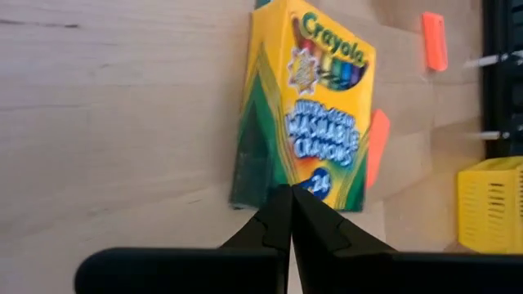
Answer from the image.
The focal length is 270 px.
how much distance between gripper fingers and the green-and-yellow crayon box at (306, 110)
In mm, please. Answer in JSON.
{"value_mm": 42}
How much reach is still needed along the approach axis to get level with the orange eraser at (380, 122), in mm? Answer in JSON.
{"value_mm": 93}
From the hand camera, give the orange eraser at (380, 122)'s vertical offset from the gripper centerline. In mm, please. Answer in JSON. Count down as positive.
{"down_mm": -8}
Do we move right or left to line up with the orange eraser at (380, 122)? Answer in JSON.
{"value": "right"}
